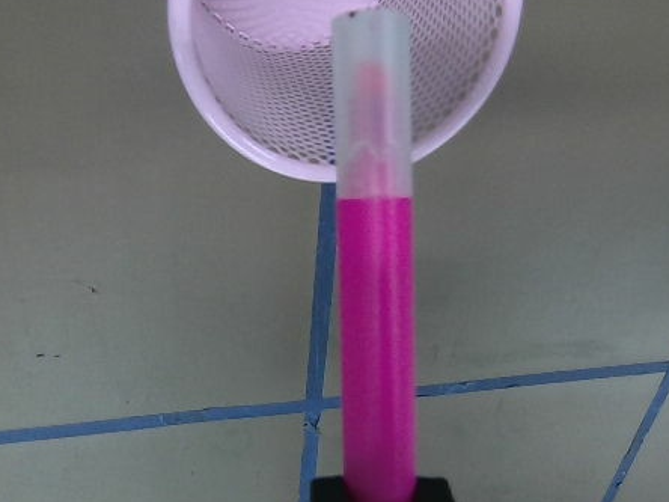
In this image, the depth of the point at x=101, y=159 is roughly 29 centimetres.
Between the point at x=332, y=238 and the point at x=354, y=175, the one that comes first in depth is the point at x=354, y=175.
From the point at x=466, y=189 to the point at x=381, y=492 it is 22 centimetres.
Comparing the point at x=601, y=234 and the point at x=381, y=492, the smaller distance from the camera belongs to the point at x=381, y=492.
